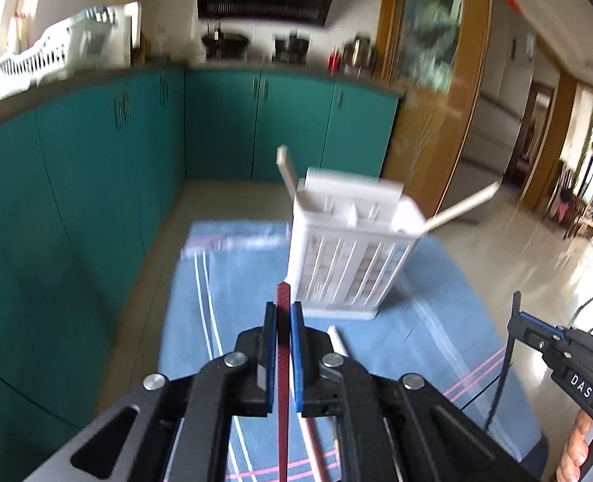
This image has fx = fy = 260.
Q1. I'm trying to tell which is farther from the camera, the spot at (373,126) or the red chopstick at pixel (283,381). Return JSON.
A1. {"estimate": "spot at (373,126)"}

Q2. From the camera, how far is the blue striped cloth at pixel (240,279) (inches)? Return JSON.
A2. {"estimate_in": 14.6}

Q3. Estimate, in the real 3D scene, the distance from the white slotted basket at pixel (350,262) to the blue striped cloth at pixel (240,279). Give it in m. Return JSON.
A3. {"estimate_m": 0.169}

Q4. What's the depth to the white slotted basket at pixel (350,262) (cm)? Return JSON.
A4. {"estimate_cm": 28.6}

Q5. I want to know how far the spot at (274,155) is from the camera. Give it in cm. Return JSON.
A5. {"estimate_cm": 153.2}

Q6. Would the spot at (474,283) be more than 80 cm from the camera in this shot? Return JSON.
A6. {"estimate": true}

